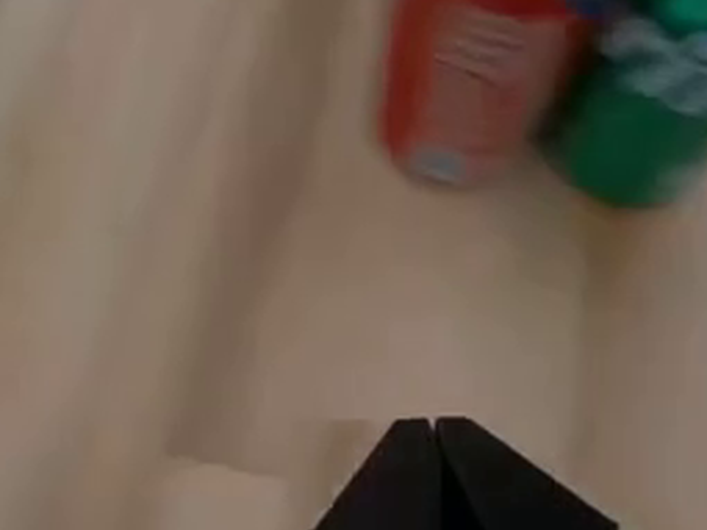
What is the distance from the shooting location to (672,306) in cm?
33.5

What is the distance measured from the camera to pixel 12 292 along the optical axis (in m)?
0.32

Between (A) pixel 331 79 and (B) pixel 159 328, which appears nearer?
(B) pixel 159 328

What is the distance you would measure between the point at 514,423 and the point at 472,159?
9.5 cm

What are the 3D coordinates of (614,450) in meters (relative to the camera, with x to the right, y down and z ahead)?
(0.091, 0.065, 0.312)

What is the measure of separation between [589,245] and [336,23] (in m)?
0.14

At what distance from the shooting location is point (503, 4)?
252mm

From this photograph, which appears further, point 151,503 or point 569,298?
point 569,298

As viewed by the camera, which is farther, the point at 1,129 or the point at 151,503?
the point at 1,129

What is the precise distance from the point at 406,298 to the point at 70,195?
130 millimetres

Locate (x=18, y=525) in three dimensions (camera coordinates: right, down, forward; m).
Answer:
(-0.109, 0.085, 0.286)

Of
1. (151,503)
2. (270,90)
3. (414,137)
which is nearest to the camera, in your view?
(151,503)

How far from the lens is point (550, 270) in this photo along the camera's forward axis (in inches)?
13.30

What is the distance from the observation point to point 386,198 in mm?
344

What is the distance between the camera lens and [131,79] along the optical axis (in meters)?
0.36

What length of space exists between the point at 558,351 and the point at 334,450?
0.293ft

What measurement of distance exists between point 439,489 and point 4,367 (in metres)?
0.26

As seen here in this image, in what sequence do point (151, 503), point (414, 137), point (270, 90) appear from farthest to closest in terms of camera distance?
point (270, 90) → point (414, 137) → point (151, 503)

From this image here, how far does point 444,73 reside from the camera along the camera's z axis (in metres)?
0.28

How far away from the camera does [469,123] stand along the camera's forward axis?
0.30 metres

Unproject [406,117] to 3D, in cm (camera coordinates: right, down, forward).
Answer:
(1.8, -5.1, 31.7)

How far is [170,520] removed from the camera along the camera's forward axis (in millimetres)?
291
